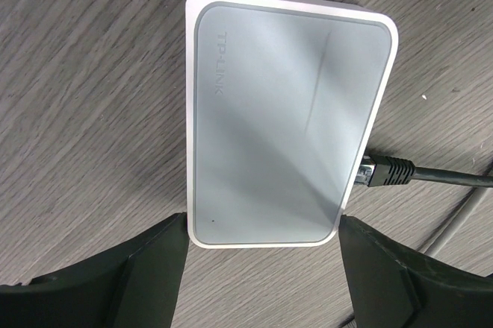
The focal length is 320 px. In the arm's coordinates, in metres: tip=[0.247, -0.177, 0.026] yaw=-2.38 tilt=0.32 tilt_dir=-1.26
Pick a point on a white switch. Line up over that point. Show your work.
White switch: pixel (288, 120)
Where the gripper would land: (261, 218)
Gap right in the image ≈ 0.009 m
Gap up in the image ≈ 0.051 m
Image right, in the arm's axes = (cos(yaw), sin(yaw)) = (cos(-2.38), sin(-2.38)) = (-0.724, -0.690)
Image up, in the arm's axes = (-sin(yaw), cos(yaw)) = (0.690, -0.724)
Move = gap right × image right + gap up × image up = 0.009 × (-0.724, -0.690) + 0.051 × (0.690, -0.724) = (0.029, -0.043) m
Target = tip + move = (0.247, -0.177) + (0.029, -0.043) = (0.276, -0.220) m
Distance to move = √(0.029² + (-0.043)²) = 0.052 m
Lined up already (within 0.02 m)? 0.052 ≥ 0.02, so no
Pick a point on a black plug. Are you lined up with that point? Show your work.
Black plug: pixel (385, 171)
Where the gripper would land: (261, 218)
Gap right in the image ≈ 0.057 m
Gap up in the image ≈ 0.019 m
Image right, in the arm's axes = (cos(yaw), sin(yaw)) = (cos(-2.38), sin(-2.38)) = (-0.724, -0.690)
Image up, in the arm's axes = (-sin(yaw), cos(yaw)) = (0.690, -0.724)
Move = gap right × image right + gap up × image up = 0.057 × (-0.724, -0.690) + 0.019 × (0.690, -0.724) = (-0.028, -0.053) m
Target = tip + move = (0.247, -0.177) + (-0.028, -0.053) = (0.219, -0.230) m
Distance to move = √((-0.028)² + (-0.053)²) = 0.060 m
Lined up (within 0.02 m)? 0.060 ≥ 0.02, so no
